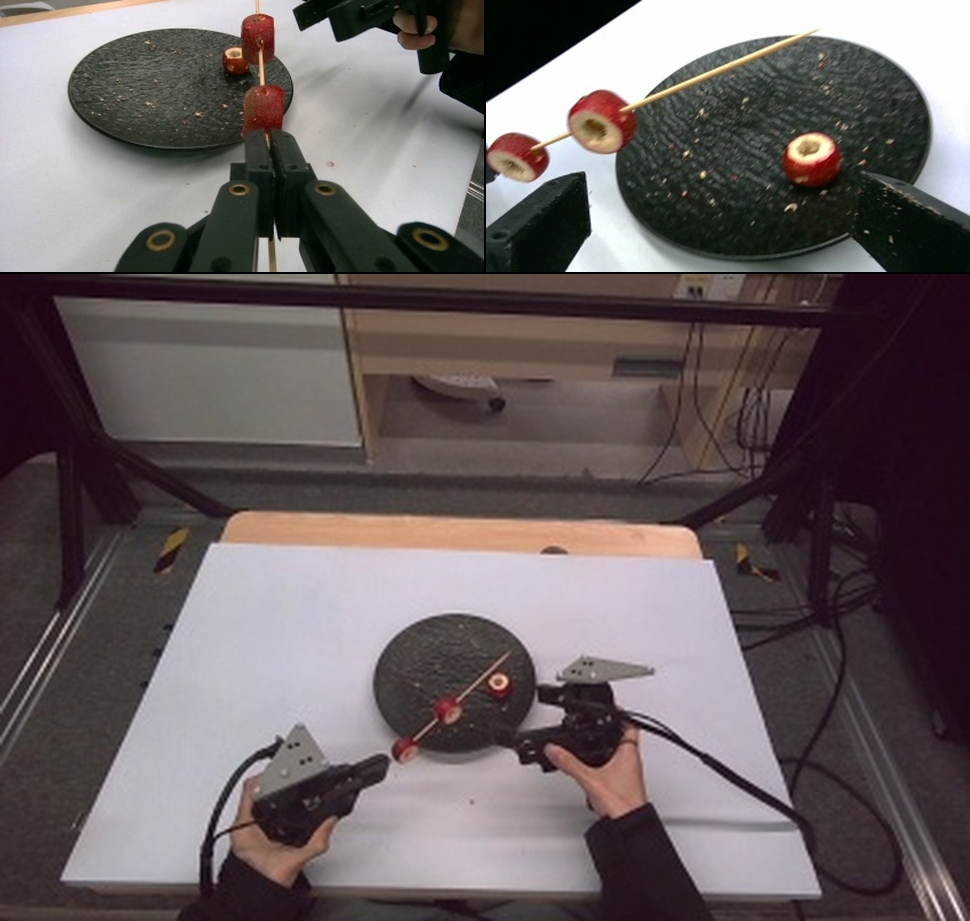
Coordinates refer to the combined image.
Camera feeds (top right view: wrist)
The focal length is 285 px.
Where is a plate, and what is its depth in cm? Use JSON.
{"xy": [721, 173], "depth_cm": 19.5}
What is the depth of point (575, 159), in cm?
27.7
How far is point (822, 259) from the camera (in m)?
0.149
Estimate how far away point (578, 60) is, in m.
0.444
